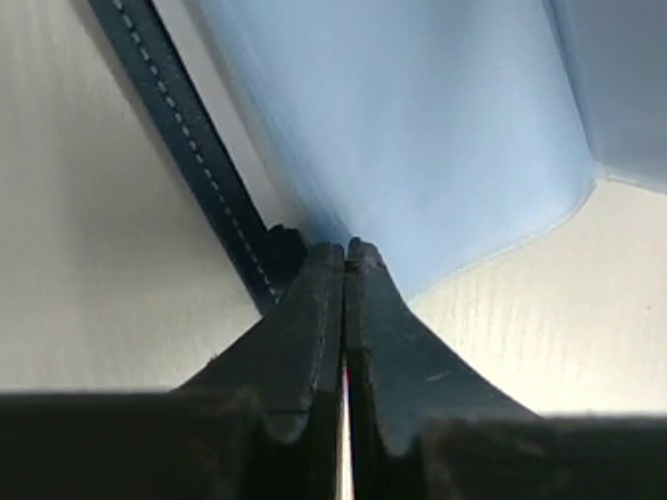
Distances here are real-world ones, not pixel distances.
Kindly provide the distance between the point at (192, 92) and the point at (534, 321). Reply in plain English.
Close to 115 mm.
Looking at this photo, what's the depth of the point at (608, 80)? Reply in plain English.
That's 146 mm.
How much distance separates the camera from the point at (458, 469)? Reply in plain English.
33 mm from the camera.
In terms of distance from the camera, does the point at (478, 74) exceed the point at (192, 92)?
Yes
what is distance of the point at (70, 377) to the camera
Reply in plain English.
Somewhere near 138 mm.
From the camera, how far is the point at (112, 263)? Reply in plain English.
Roughly 132 mm from the viewpoint.
